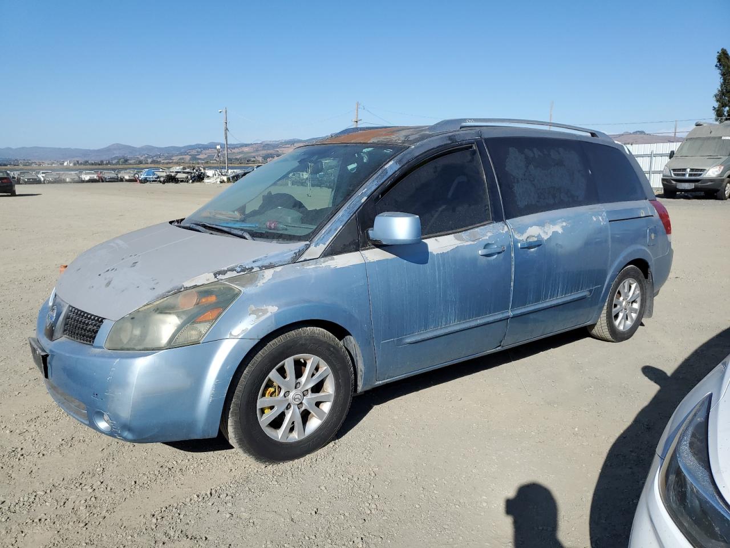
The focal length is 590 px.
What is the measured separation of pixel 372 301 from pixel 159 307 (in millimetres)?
1175

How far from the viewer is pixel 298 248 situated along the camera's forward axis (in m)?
3.30

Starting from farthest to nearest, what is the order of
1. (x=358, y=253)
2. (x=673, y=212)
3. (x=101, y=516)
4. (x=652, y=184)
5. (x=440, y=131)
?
(x=652, y=184) > (x=673, y=212) > (x=440, y=131) > (x=358, y=253) > (x=101, y=516)

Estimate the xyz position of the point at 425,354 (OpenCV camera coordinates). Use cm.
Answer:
(38, 51, 379)

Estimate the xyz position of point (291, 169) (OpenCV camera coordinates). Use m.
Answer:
(-0.54, -0.77, 4.34)

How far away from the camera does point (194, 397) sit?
293cm

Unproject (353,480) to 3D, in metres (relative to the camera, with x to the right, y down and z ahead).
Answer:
(-0.06, 1.10, 3.14)

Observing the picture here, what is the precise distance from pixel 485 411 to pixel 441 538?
134cm

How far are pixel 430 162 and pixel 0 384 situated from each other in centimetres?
344

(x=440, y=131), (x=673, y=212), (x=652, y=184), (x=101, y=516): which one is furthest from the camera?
(x=652, y=184)

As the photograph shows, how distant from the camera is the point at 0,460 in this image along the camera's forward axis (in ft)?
10.7

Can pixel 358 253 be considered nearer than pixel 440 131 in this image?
Yes

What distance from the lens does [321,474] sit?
3199 millimetres

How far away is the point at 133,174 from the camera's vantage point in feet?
226

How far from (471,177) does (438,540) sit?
7.71 feet

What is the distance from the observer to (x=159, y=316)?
2.95 metres

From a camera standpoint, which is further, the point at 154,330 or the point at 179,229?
the point at 179,229

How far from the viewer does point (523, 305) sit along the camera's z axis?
13.8ft

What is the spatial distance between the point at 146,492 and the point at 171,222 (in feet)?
6.92

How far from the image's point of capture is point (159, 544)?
2643 mm

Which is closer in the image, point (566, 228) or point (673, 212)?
point (566, 228)

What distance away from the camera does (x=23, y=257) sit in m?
9.57

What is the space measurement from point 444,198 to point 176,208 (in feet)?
59.6
